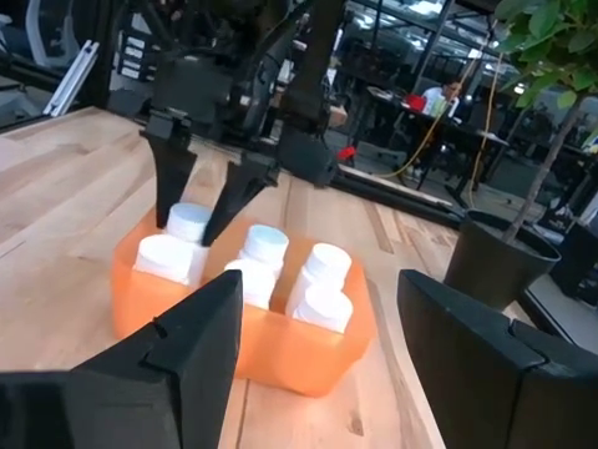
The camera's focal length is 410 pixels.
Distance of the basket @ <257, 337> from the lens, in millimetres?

around 271 millimetres

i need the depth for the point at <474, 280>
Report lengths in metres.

around 0.511 metres

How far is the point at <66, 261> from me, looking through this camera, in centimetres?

around 33.6 centimetres

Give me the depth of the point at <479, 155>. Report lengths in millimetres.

around 4360 millimetres

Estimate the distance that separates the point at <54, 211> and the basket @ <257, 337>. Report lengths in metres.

around 0.260 metres

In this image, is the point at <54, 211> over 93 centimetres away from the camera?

nope

